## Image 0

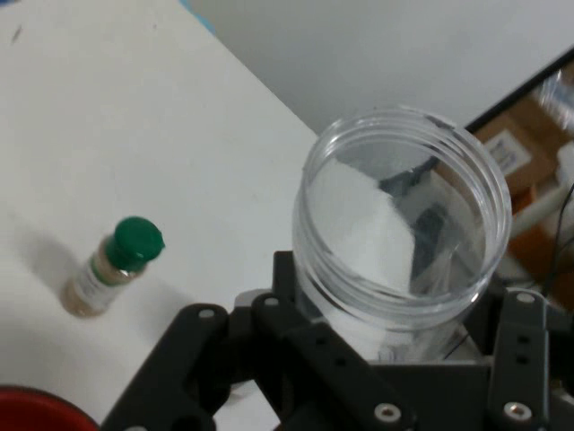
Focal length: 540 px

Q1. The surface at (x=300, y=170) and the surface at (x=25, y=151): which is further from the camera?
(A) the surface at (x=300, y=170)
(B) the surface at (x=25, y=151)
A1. (A) the surface at (x=300, y=170)

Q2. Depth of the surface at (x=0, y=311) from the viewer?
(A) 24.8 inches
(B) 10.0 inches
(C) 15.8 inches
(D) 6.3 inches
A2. (C) 15.8 inches

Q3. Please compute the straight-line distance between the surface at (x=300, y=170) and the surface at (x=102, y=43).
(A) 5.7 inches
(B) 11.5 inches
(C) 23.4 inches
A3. (B) 11.5 inches

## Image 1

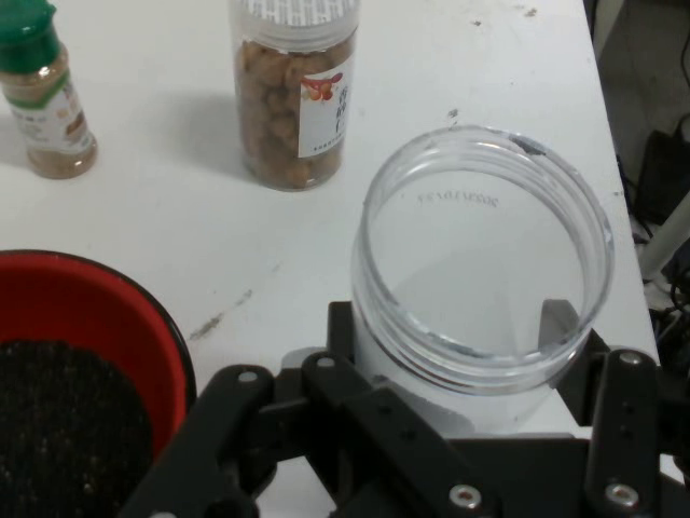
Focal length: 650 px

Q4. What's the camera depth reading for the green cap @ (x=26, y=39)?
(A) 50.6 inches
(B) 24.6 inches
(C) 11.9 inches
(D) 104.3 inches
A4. (C) 11.9 inches

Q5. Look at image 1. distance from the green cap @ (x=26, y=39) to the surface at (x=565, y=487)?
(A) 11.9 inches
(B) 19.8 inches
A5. (A) 11.9 inches

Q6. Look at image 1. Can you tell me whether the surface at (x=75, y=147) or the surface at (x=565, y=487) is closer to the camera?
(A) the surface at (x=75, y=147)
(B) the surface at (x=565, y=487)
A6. (B) the surface at (x=565, y=487)

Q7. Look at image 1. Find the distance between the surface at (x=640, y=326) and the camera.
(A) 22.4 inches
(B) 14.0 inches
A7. (B) 14.0 inches

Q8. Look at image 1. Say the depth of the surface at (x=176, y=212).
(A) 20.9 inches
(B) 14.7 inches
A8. (B) 14.7 inches

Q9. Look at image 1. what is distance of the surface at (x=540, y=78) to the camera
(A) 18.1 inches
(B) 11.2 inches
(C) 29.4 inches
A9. (A) 18.1 inches

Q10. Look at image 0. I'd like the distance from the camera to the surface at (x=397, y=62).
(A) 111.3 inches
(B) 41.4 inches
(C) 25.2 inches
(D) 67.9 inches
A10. (B) 41.4 inches

